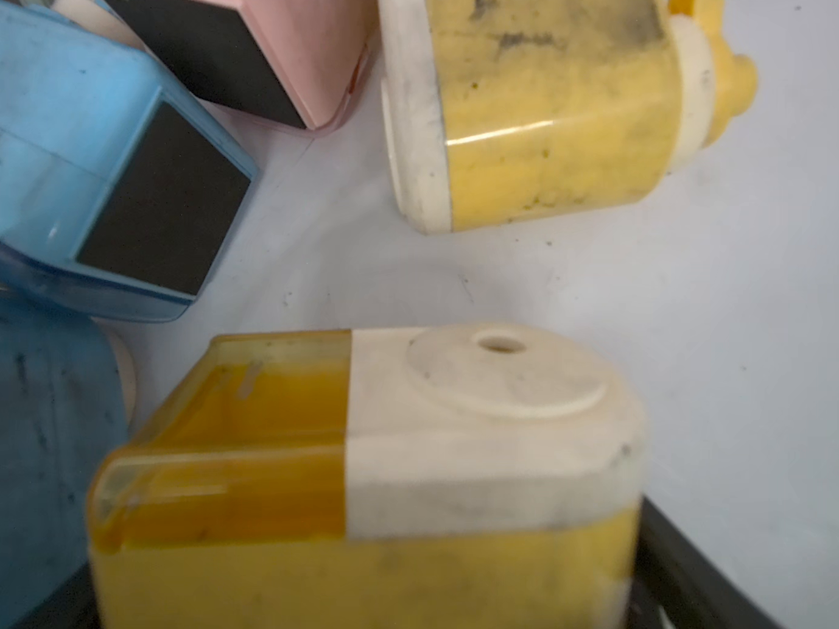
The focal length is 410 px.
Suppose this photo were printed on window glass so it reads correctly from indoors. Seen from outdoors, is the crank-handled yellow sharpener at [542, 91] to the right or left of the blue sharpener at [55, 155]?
Left.

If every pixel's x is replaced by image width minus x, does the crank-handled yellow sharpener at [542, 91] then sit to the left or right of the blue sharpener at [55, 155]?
Left.

